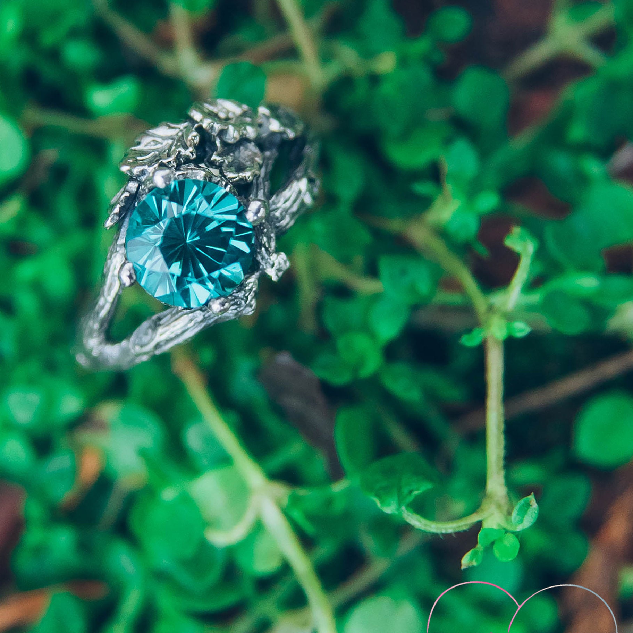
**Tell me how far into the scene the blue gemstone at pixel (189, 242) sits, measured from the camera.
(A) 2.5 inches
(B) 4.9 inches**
A

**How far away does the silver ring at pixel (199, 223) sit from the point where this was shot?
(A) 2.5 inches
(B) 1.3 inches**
A

